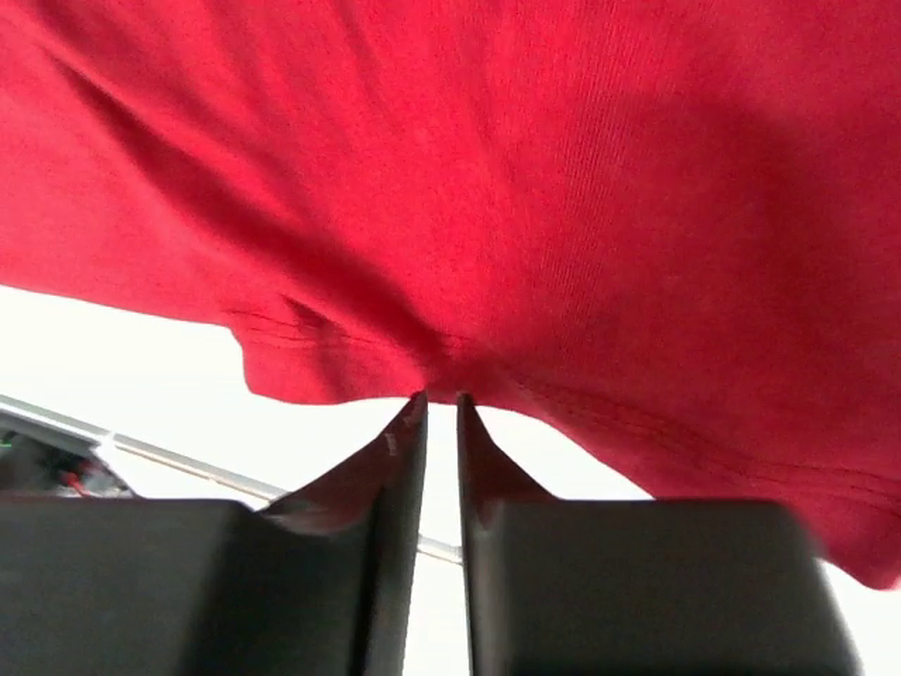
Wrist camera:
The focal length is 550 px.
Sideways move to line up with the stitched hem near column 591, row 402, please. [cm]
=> right: 3.9
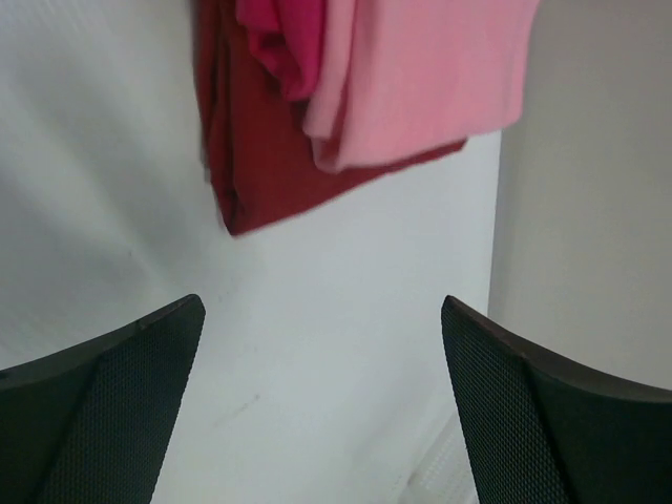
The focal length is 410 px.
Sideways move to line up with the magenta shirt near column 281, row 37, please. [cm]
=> left: 1.7
